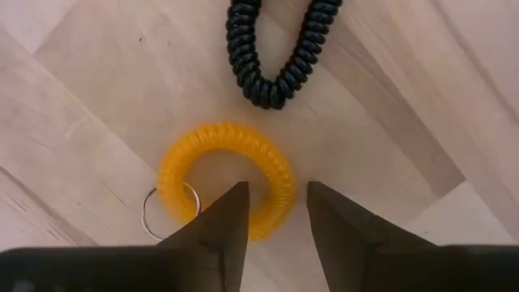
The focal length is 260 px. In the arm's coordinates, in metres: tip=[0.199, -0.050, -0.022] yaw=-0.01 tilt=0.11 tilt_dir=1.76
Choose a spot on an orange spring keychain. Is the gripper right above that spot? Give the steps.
Orange spring keychain: at (219, 175)
Spot straight below the gripper: (281, 184)
Offset right in the picture ≈ -0.029 m
Offset up in the picture ≈ 0.001 m
Picture right, in the arm's axes = (cos(yaw), sin(yaw)) = (cos(-0.01), sin(-0.01)) = (1.000, -0.010)
Picture up, in the arm's axes = (-sin(yaw), cos(yaw)) = (0.010, 1.000)
Move = offset right · picture right + offset up · picture up = -0.029 · (1.000, -0.010) + 0.001 · (0.010, 1.000) = (-0.029, 0.001) m
Goal = tip + move = (0.199, -0.050) + (-0.029, 0.001) = (0.170, -0.049) m
Distance to move = √((-0.029)² + 0.001²) = 0.029 m
Lined up (within 0.02 m)? 0.029 ≥ 0.02, so no
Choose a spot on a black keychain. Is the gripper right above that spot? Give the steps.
Black keychain: at (279, 49)
Spot straight below the gripper: (281, 184)
Offset right in the picture ≈ -0.003 m
Offset up in the picture ≈ 0.057 m
Picture right, in the arm's axes = (cos(yaw), sin(yaw)) = (cos(-0.01), sin(-0.01)) = (1.000, -0.010)
Picture up, in the arm's axes = (-sin(yaw), cos(yaw)) = (0.010, 1.000)
Move = offset right · picture right + offset up · picture up = -0.003 · (1.000, -0.010) + 0.057 · (0.010, 1.000) = (-0.002, 0.057) m
Goal = tip + move = (0.199, -0.050) + (-0.002, 0.057) = (0.197, 0.007) m
Distance to move = √((-0.002)² + 0.057²) = 0.057 m
Lined up (within 0.02 m)? 0.057 ≥ 0.02, so no
